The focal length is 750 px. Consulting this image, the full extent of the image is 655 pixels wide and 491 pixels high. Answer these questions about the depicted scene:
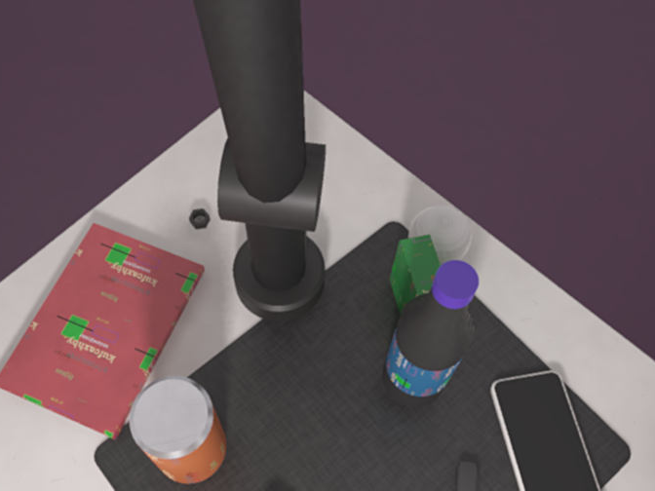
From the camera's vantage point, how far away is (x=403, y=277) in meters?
0.712

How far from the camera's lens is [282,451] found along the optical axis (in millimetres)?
692

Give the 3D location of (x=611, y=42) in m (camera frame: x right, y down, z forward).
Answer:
(0.811, -0.581, 2.166)

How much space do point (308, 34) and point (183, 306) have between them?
1558 mm

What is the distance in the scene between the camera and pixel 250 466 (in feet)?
2.247

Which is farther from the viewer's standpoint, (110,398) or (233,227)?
(233,227)

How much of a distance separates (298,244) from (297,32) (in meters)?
0.287

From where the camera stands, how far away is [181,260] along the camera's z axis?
0.765 metres

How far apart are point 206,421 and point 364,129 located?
4.944 feet

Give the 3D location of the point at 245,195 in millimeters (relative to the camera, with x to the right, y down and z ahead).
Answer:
(-63, -38, 567)

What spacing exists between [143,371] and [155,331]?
0.041 m

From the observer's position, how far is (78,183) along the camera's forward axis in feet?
6.245

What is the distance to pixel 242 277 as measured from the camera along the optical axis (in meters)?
0.732

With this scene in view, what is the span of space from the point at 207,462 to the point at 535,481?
295 mm

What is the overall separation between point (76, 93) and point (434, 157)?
0.992 metres

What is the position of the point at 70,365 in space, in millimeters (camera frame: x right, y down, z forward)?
(-248, 116, 710)

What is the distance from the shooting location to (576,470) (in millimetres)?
686

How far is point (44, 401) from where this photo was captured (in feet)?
2.276

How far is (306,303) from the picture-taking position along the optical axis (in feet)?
2.389
